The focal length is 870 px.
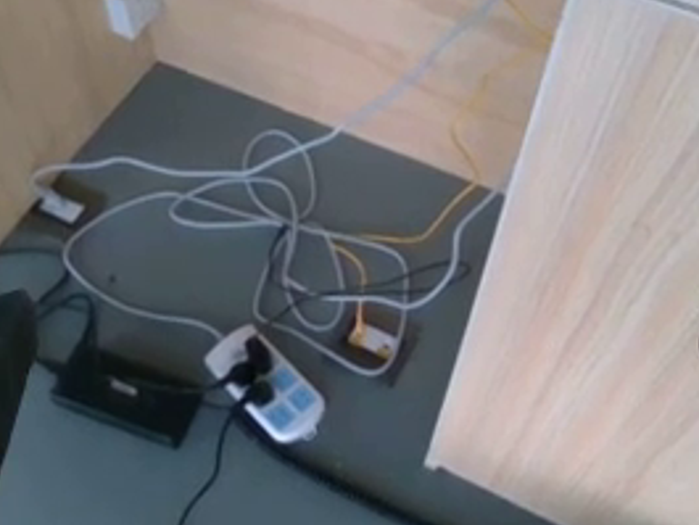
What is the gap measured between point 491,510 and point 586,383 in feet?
1.130

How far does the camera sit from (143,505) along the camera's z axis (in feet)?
3.397

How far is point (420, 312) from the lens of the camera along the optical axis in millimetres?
1175

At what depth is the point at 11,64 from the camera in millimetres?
1118

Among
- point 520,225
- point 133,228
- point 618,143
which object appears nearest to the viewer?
point 618,143

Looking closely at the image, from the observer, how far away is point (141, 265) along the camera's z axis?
3.928ft

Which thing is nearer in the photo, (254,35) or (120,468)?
(120,468)

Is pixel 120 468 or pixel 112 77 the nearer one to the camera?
pixel 120 468

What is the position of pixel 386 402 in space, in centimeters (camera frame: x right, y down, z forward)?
(4.4, 17.9, 111.1)

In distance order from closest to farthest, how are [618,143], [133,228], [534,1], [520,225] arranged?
1. [618,143]
2. [520,225]
3. [534,1]
4. [133,228]

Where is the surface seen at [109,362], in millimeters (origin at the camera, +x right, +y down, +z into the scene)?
(-313, 130, 1111)

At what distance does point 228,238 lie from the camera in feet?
4.010

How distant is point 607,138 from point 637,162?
24 mm

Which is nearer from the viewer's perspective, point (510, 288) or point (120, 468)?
point (510, 288)

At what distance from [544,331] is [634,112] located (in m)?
0.246

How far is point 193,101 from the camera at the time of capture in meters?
1.346

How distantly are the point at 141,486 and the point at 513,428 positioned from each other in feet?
1.527

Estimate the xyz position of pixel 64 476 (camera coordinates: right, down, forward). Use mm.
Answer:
(-355, 264, 1049)

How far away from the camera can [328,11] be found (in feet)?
3.844

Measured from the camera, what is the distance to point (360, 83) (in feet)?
4.051

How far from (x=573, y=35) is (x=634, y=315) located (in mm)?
244

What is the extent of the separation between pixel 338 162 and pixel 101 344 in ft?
1.405

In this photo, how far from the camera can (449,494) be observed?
1053 mm
